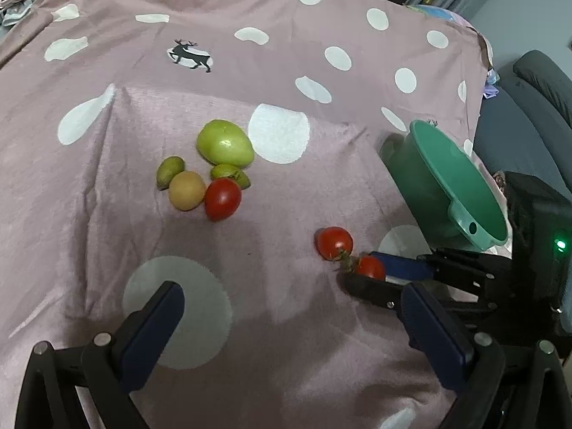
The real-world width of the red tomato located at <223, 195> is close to 27 mm.
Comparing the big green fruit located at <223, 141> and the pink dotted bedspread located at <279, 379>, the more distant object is the big green fruit.
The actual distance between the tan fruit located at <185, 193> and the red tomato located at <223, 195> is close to 26 mm.
